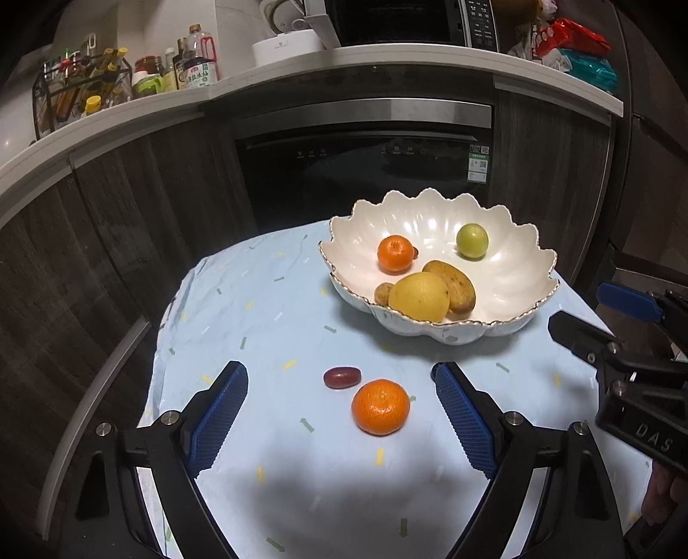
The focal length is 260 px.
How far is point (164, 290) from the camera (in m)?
0.467
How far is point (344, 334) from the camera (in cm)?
27.7
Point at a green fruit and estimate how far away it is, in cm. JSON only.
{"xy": [471, 237], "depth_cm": 31.9}
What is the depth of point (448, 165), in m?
0.473
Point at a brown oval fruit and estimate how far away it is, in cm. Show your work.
Pixel: (340, 377)
Endpoints: (323, 377), (361, 377)
Apparent size = 361 − 323 = 38 px
Real size ≈ 3.4 cm
Distance = focal length × real size / apparent size = 260 × 3.4 / 38 = 23.3 cm
